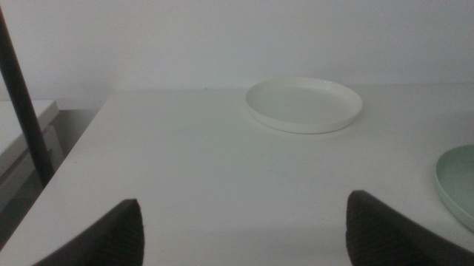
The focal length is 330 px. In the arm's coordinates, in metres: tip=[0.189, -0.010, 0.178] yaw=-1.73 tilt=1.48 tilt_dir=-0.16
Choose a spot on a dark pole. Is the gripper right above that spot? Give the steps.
Dark pole: pixel (21, 96)
Spot straight below the gripper: below the picture
Error right in the picture: about -0.258 m
Error up in the picture: about 0.286 m
Picture right, in the arm's axes = (cos(yaw), sin(yaw)) = (cos(-1.73), sin(-1.73)) = (-0.159, -0.987)
Picture up, in the arm's axes = (-sin(yaw), cos(yaw)) = (0.987, -0.159)
Move = error right * picture right + error up * picture up = -0.258 * (-0.159, -0.987) + 0.286 * (0.987, -0.159) = (0.323, 0.209) m
Goal = tip + move = (0.189, -0.010) + (0.323, 0.209) = (0.512, 0.199) m
Length of the move = sqrt(0.323^2 + 0.209^2) = 0.385 m
Lined up (within 0.02 m)? 0.385 >= 0.02, so no
